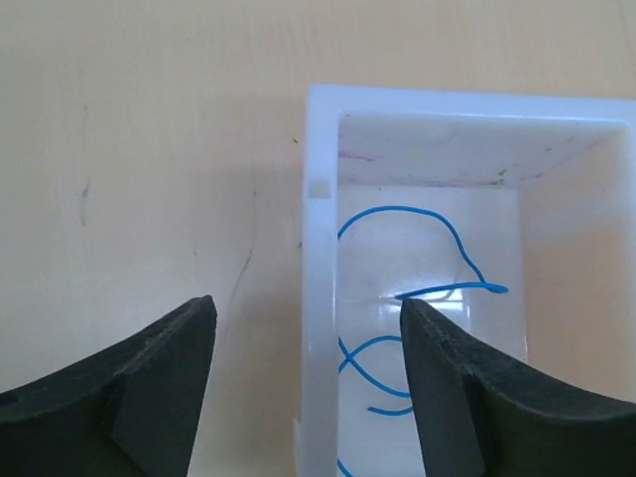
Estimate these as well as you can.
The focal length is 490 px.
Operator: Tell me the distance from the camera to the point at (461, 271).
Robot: Around 231 mm.
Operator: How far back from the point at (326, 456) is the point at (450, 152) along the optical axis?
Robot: The point at (450, 152) sits 53 mm further back.
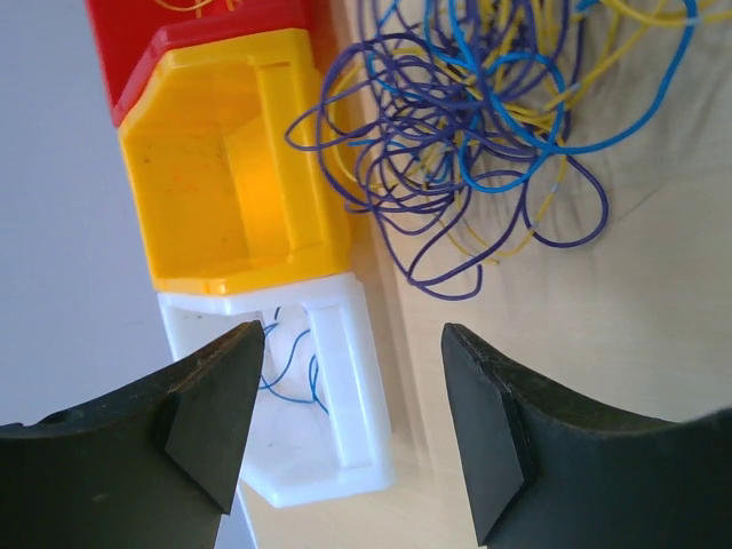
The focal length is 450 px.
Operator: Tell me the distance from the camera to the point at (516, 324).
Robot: Around 192 mm.
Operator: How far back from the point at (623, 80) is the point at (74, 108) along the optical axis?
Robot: The point at (74, 108) sits 356 mm further back.
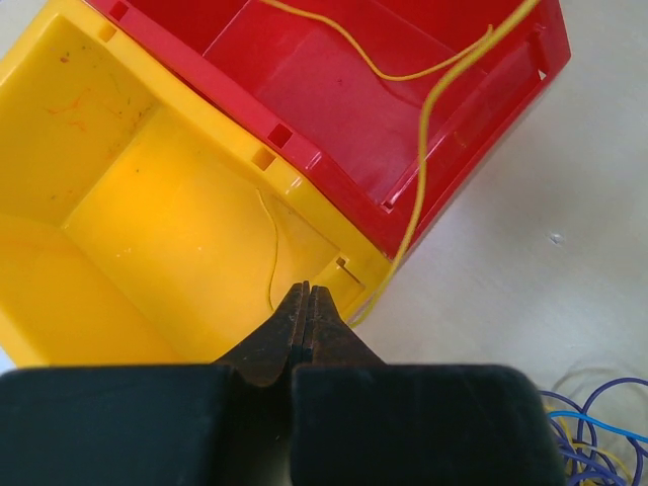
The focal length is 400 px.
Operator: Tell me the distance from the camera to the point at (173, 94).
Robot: Around 143 mm.
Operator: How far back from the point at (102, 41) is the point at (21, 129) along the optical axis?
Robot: The point at (21, 129) sits 25 mm further back.
